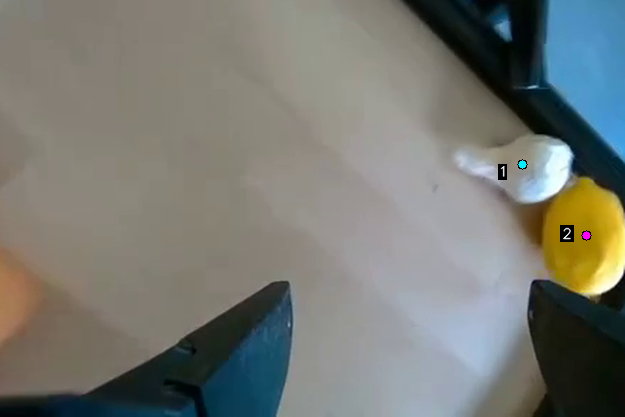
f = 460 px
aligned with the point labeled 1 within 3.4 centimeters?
No

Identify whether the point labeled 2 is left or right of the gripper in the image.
My answer: right.

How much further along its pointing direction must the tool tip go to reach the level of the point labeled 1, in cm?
About 16.9 centimeters.

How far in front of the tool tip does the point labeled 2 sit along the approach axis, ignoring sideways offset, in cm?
Approximately 15.9 centimeters.

